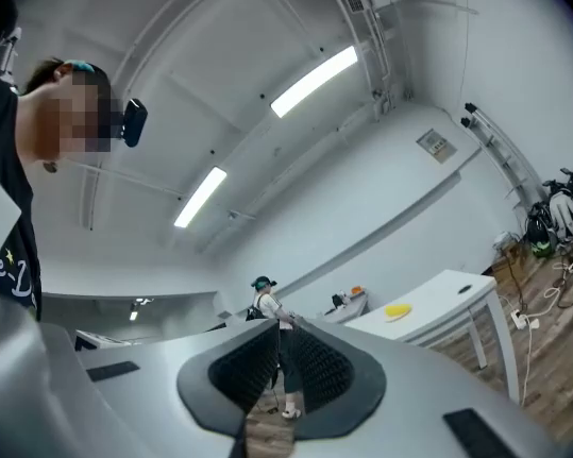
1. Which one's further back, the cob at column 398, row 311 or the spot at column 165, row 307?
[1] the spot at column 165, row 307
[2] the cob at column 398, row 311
1
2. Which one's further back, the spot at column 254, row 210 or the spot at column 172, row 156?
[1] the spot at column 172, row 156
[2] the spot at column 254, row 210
2
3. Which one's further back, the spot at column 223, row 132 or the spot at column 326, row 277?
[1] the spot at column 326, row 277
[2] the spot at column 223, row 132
1
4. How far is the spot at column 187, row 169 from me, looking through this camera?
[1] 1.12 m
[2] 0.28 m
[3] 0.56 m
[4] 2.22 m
4
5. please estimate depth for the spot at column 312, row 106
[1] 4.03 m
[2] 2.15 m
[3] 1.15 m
2
